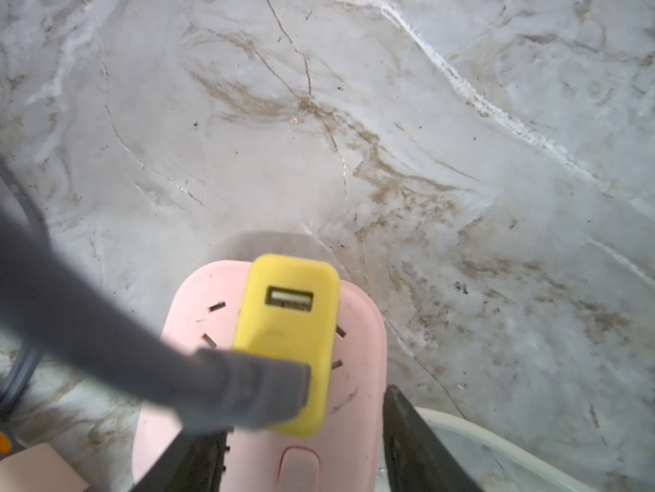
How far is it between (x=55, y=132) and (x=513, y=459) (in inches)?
12.36

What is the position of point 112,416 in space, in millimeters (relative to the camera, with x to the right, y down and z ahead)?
(-108, 80, 130)

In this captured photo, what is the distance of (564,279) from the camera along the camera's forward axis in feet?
0.52

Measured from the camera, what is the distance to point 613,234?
0.544 feet

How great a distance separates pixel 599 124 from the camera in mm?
184

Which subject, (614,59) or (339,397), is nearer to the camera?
(339,397)

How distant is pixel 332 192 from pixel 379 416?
0.11m

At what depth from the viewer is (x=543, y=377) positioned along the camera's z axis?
14.5 centimetres

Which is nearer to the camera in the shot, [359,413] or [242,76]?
[359,413]

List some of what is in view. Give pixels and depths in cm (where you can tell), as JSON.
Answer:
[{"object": "grey cable plug", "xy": [259, 392]}, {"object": "pink power strip", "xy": [194, 323], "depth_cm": 11.5}, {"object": "yellow USB charger", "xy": [287, 331], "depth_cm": 6.9}]

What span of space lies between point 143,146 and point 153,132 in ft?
0.04

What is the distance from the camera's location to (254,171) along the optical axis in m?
0.17

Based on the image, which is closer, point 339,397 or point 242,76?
point 339,397

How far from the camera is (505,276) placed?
0.16 meters

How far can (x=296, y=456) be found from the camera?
0.320 ft

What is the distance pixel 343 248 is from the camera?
0.515ft

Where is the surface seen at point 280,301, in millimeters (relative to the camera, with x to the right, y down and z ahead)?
(-13, 13, 71)

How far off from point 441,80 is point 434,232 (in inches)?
3.93
